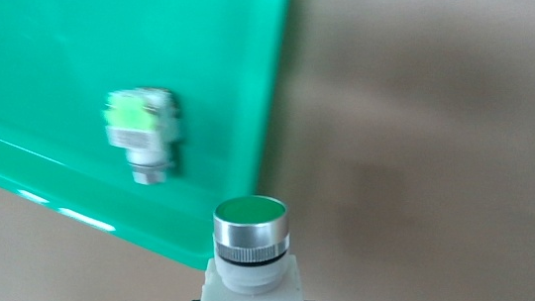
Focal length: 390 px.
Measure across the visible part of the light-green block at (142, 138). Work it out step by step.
Physical size ≈ 6.4 cm
Edges: (142, 88), (142, 183)
Apparent size = 183 - 88 = 95 px
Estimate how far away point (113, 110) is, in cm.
24.0
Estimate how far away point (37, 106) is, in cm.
30.4
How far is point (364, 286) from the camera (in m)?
0.27
